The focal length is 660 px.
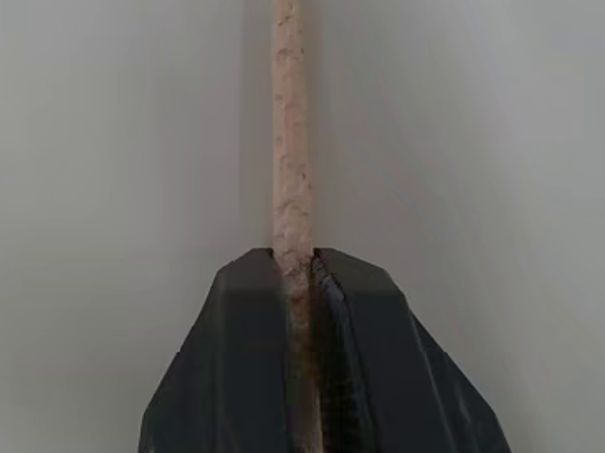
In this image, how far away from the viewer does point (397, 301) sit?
0.076 meters

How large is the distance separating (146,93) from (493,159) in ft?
0.200

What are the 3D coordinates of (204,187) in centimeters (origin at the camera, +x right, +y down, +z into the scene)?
(-1.6, -0.6, 10.6)

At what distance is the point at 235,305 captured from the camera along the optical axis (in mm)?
73

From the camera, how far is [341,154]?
112 millimetres

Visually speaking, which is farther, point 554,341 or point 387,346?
point 554,341

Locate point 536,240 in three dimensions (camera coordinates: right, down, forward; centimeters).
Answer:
(3.9, 0.2, 11.4)

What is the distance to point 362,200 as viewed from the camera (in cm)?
10.9

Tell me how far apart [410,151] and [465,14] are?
32 millimetres

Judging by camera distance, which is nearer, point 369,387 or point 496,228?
point 369,387

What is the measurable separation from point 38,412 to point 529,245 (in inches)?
3.26

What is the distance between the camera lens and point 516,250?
11.3cm

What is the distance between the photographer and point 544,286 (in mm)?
112

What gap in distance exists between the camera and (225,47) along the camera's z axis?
11.6 centimetres

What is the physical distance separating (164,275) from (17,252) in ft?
0.079

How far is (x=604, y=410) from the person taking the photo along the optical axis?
106mm

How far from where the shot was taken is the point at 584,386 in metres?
0.107

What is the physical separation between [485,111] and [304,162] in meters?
0.036

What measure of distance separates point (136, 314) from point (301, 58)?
0.052 metres

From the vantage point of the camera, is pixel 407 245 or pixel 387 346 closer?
pixel 387 346

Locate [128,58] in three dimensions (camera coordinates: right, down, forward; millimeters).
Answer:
(-31, -30, 114)
